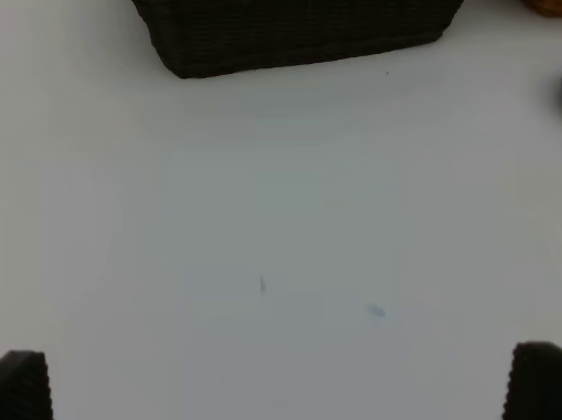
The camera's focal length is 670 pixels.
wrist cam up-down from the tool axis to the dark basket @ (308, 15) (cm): up: 0.9
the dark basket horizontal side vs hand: right
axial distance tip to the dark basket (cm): 41.9
